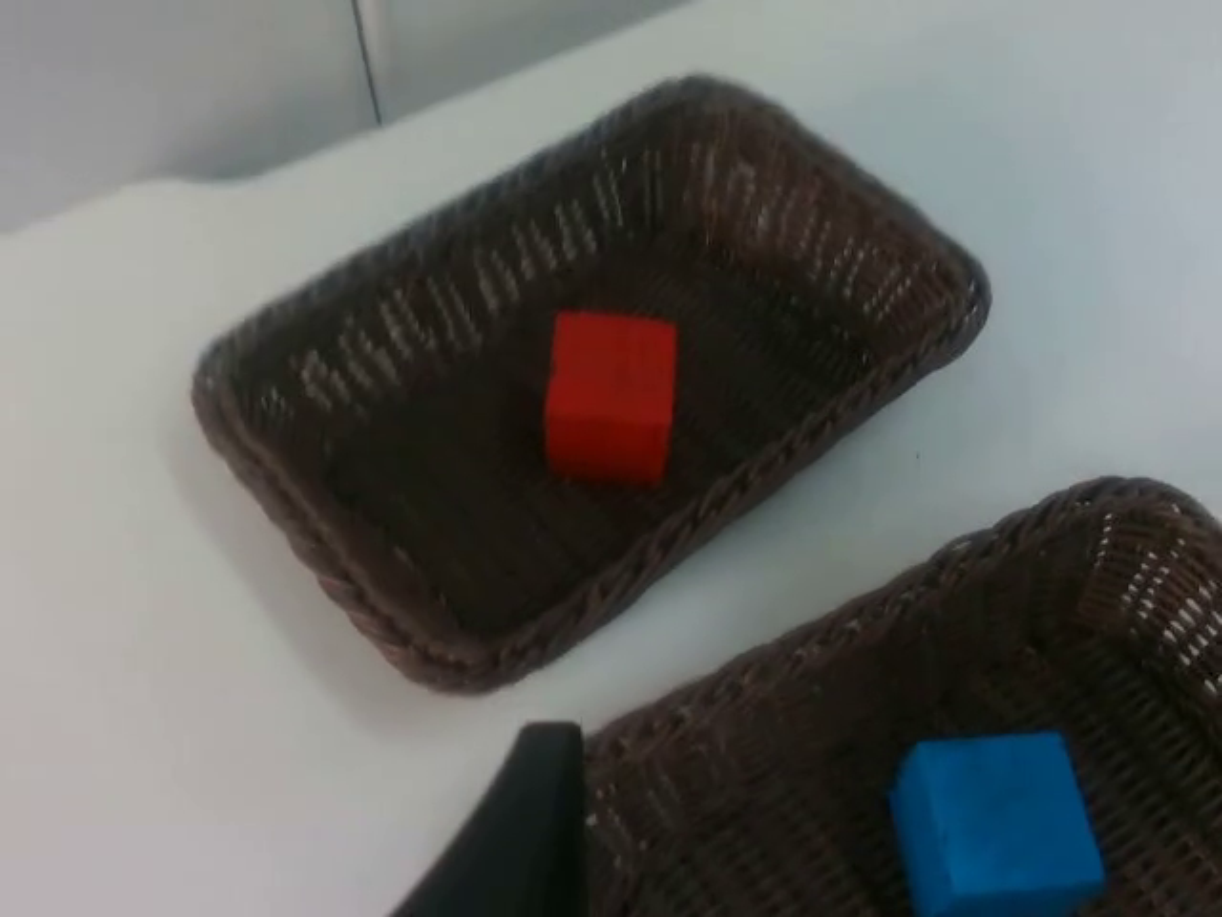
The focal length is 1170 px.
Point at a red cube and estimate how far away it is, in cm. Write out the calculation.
Pixel: (611, 396)
Endpoints: (602, 480), (618, 315)
Size in the image = √((618 - 602)² + (480 - 315)²) = 166 px
Physical size ≈ 6.9 cm
Depth = focal length · physical size / size in the image = 1170 · 6.9 / 166 = 48.6 cm
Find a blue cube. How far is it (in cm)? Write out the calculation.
Pixel: (993, 822)
Endpoints: (899, 837), (1091, 820)
Size in the image = √((1091 - 899)² + (837 - 820)²) = 193 px
Physical size ≈ 6.3 cm
Depth = focal length · physical size / size in the image = 1170 · 6.3 / 193 = 38.2 cm
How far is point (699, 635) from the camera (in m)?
0.476
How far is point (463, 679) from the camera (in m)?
0.392
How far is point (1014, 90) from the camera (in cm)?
65.8
